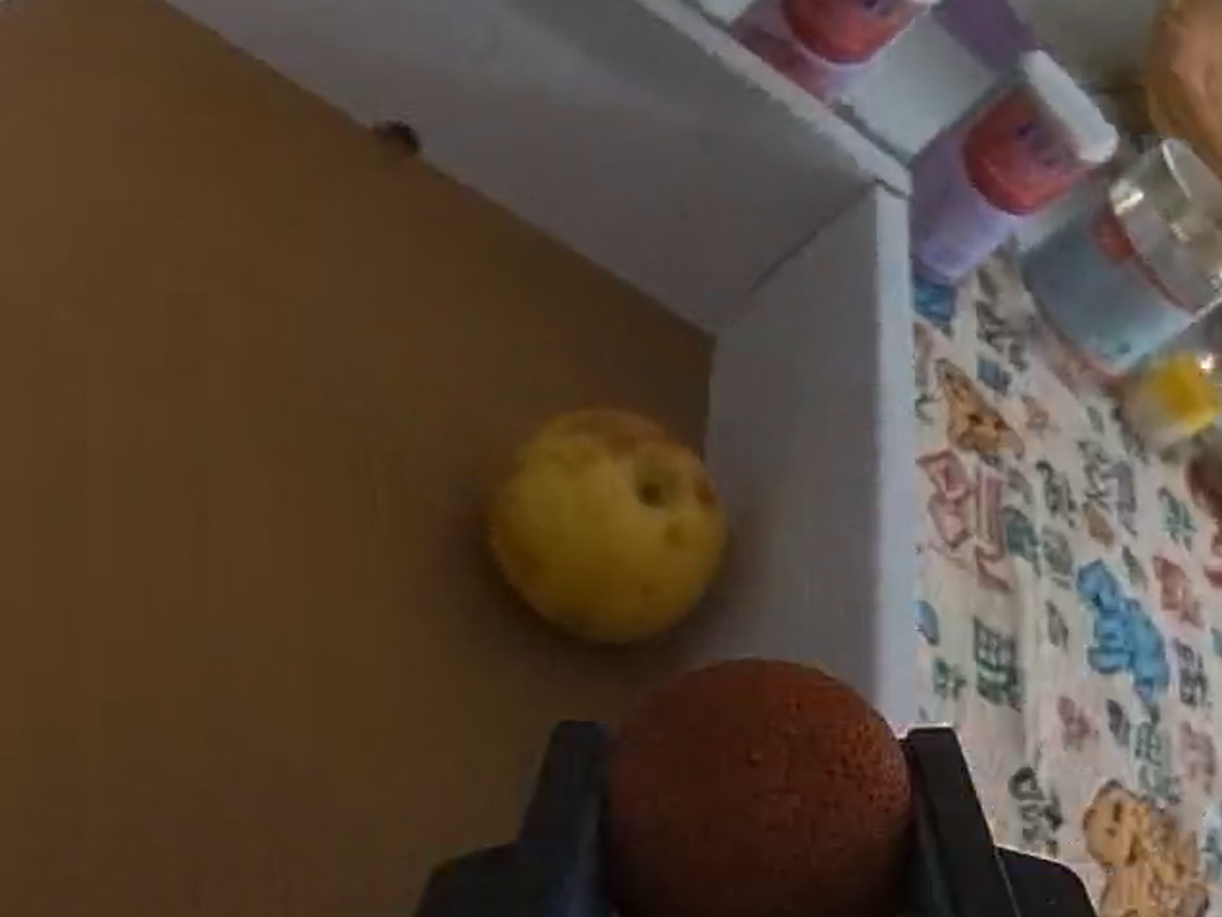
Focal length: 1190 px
**Adding atmospheric haze in post, where far objects fade toward gray, which of the small rough brown-red round fruit at <756, 818> or the yellow apple would fade more toward gray?**
the yellow apple

**When carrying the yellow apple past obstacles, does the arm need less clearance than with the small rough brown-red round fruit at <756, 818>?**
no

**If the yellow apple and the small rough brown-red round fruit at <756, 818> were slid sideways until both sat on one line of sight from the camera, which would block the view of the other, the small rough brown-red round fruit at <756, 818> or the yellow apple?**
the small rough brown-red round fruit

**If the image were displayed upside down on a monitor, which of the small rough brown-red round fruit at <756, 818> or the yellow apple would a viewer see further down the screen?**
the yellow apple

